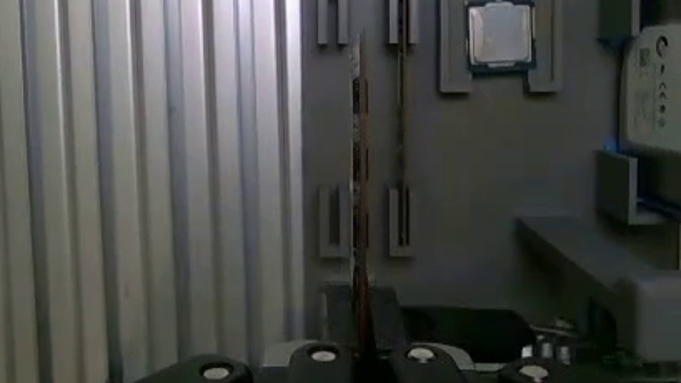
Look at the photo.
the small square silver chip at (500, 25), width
3.3 cm
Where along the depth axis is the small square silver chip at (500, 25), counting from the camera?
34.1 cm
